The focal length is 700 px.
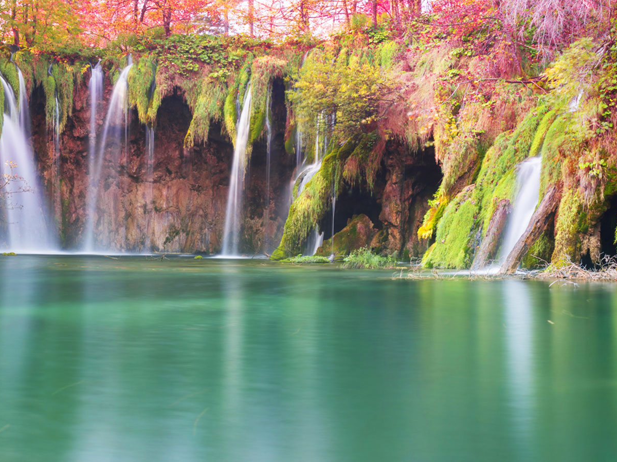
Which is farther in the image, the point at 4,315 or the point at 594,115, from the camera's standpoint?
the point at 594,115

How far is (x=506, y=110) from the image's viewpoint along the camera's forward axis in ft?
52.3

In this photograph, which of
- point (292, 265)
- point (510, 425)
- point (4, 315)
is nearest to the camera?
point (510, 425)

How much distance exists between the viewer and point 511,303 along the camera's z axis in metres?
8.72

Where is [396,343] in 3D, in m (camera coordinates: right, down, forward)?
(0.73, 0.94, 5.86)

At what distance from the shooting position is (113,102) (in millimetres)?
25644

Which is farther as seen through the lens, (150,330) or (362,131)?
(362,131)

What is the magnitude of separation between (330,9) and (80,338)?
1076 inches

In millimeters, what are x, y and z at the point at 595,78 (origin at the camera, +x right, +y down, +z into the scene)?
(4860, -2582, 11970)

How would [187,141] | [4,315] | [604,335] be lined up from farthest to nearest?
1. [187,141]
2. [4,315]
3. [604,335]

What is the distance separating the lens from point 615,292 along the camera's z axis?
981 centimetres

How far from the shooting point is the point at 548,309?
809 centimetres

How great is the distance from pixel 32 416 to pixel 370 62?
2018 cm

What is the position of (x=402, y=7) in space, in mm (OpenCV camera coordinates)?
(3398, -8100, 25472)

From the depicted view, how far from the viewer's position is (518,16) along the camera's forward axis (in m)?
13.6

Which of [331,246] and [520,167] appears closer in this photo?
[520,167]

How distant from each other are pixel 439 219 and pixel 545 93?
4343 mm

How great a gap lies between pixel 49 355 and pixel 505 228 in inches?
415

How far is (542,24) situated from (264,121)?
42.2 feet

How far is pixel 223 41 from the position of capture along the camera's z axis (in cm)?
2648

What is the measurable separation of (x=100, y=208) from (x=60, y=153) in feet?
8.79

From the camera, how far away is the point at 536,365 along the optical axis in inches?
196

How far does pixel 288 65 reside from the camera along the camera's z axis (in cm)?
2408
